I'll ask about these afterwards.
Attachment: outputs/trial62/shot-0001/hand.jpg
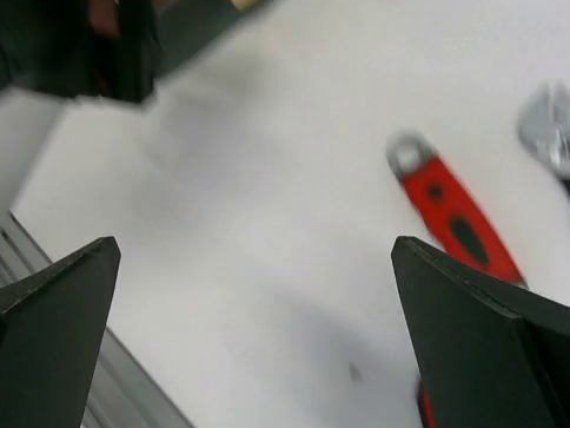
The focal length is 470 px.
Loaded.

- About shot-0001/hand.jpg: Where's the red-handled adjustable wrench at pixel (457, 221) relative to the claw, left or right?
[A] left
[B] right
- B
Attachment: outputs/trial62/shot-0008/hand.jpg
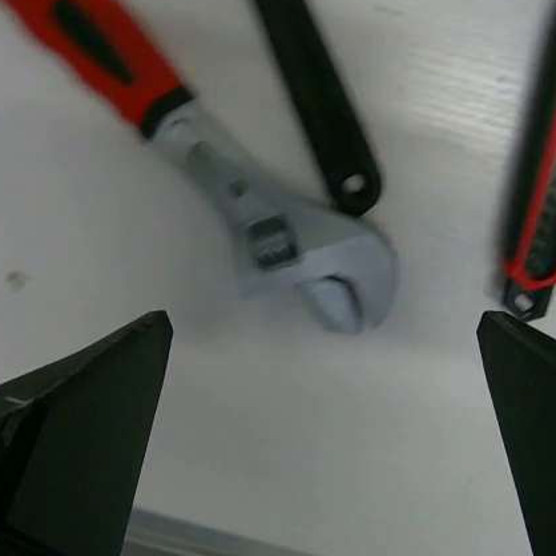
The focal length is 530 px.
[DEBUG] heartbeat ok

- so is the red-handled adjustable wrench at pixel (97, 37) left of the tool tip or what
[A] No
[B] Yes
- B
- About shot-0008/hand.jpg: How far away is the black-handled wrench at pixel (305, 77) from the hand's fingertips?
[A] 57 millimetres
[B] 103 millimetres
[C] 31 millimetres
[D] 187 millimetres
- B
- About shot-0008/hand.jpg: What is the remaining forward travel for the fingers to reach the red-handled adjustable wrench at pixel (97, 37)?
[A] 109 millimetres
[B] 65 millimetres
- A
